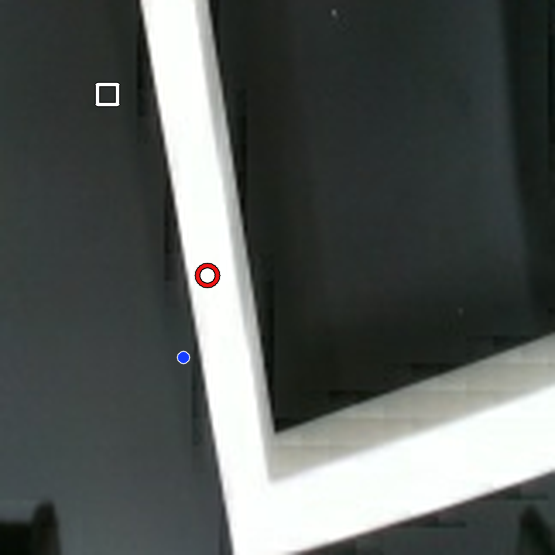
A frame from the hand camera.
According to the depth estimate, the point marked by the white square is 24 centimetres from the camera.
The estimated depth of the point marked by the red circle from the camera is 22 centimetres.
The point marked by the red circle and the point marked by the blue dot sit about 5 centimetres from each other.
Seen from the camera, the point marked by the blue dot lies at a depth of 26 centimetres.
